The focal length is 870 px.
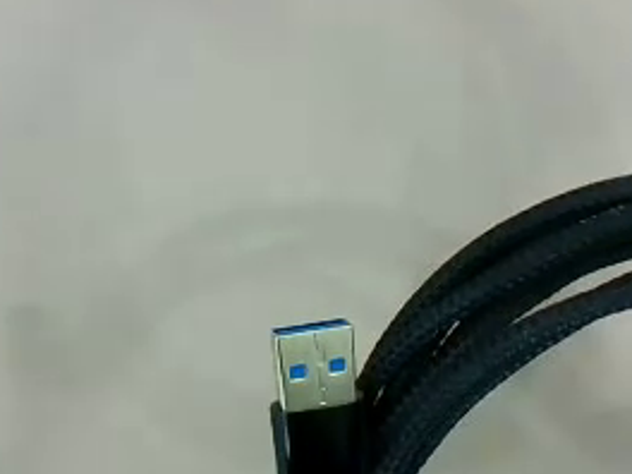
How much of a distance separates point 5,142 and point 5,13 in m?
0.036

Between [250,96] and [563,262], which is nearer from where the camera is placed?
[563,262]

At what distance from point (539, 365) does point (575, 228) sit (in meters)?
0.117

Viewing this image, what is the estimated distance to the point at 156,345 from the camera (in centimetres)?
23.2

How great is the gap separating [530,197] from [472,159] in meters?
0.019

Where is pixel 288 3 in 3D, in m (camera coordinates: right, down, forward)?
(-0.007, -0.062, 0.225)

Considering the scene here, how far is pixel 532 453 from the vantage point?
9.36 inches

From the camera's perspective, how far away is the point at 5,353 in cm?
23.0

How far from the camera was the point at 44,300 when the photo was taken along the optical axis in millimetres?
229

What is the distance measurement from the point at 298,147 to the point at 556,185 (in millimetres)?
71

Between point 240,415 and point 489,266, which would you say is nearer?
point 489,266

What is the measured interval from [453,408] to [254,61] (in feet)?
0.423

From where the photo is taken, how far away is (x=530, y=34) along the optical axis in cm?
22.8

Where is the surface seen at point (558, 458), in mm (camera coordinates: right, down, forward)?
(71, 63, 238)

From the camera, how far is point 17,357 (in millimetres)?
231

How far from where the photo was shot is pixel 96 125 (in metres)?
0.226

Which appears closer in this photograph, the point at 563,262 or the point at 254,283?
the point at 563,262

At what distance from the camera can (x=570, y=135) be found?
23.0cm

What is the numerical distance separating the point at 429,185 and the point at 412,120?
0.018 metres

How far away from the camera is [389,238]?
231 mm

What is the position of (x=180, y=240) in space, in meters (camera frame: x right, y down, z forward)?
(-0.036, 0.001, 0.229)
